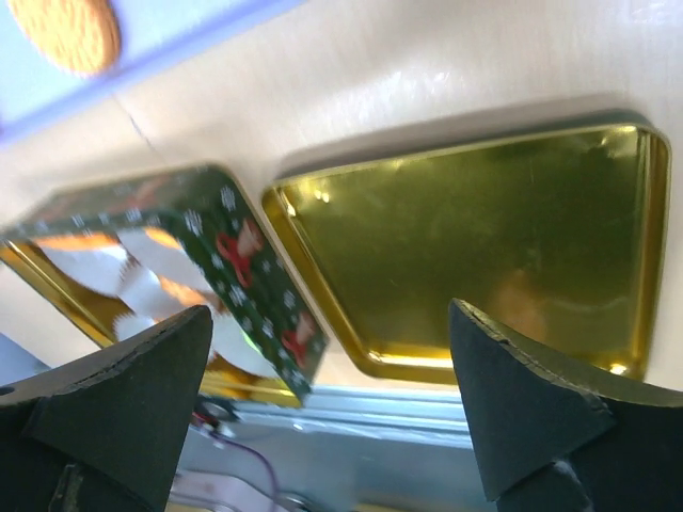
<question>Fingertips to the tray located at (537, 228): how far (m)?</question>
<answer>About 0.114 m.</answer>
